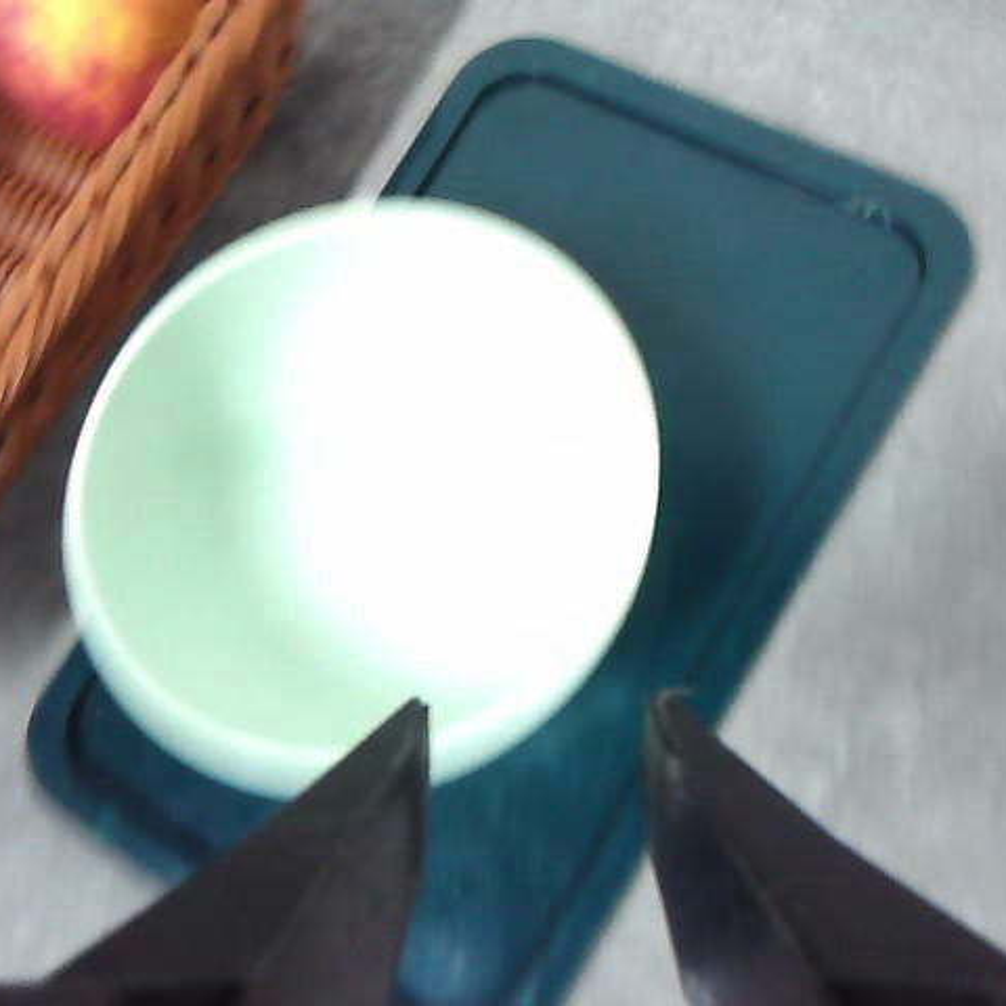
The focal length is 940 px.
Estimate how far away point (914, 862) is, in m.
0.23
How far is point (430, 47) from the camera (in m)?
0.30
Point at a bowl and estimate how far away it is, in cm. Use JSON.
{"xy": [363, 476], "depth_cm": 26.2}
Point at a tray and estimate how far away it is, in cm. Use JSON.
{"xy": [782, 281], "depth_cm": 26.5}
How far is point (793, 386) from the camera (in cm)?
25.7
